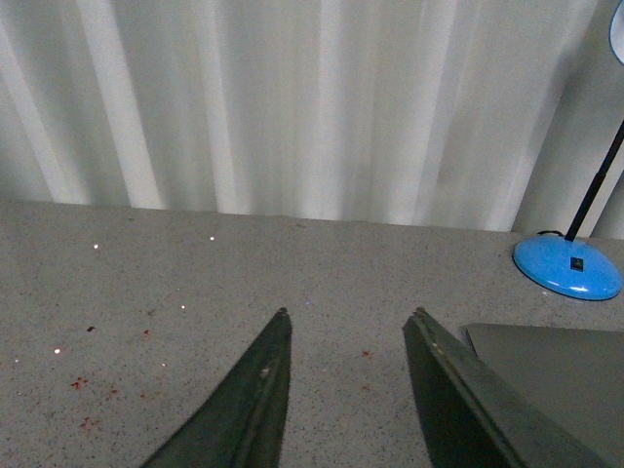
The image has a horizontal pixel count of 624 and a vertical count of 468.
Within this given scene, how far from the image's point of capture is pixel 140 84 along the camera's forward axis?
1.856 ft

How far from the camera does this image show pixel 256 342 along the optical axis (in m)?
0.083

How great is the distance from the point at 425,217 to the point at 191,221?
15.44 inches

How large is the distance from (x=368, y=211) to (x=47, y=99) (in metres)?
0.532

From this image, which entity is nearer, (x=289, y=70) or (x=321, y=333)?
(x=321, y=333)

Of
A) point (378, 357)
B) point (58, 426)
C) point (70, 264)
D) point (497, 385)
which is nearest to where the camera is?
point (497, 385)

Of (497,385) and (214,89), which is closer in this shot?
(497,385)

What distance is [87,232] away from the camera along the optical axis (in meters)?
0.605

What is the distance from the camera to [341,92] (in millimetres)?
549

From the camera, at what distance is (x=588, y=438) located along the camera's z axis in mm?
336

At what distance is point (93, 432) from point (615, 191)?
2.525ft

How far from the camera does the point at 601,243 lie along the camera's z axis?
0.632m

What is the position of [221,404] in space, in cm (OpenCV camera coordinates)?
(-1.5, 2.8, 6.6)

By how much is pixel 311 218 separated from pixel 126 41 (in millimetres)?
374

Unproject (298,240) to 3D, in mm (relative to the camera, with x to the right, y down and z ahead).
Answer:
(-20, 1, 607)

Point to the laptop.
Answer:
(557, 366)

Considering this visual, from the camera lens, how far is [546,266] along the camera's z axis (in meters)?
0.534

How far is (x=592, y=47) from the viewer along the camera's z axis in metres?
0.501
